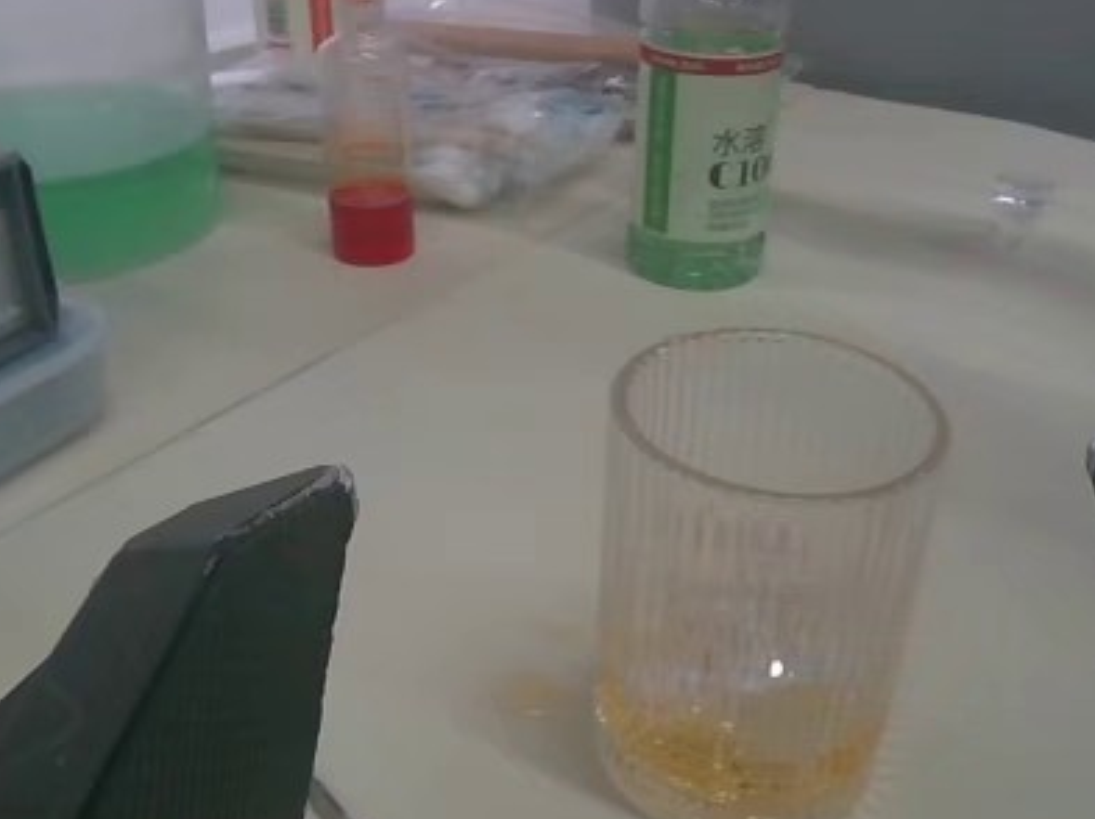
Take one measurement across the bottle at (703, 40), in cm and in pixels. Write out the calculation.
Actual size ≈ 5.6 cm
Edges: (645, 37), (781, 45)
Apparent size = √((781 − 645)² + (45 − 37)²) = 136 px
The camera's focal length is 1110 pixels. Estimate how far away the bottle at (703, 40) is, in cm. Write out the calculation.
Distance = focal length × actual size ÷ apparent size = 1110 × 5.6 ÷ 136 = 45.7 cm
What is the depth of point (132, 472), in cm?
35.2
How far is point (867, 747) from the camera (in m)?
0.245
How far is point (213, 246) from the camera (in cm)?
50.6
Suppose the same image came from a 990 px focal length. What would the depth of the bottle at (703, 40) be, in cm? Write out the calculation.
Distance = focal length × actual size ÷ apparent size = 990 × 5.6 ÷ 136 = 40.8 cm
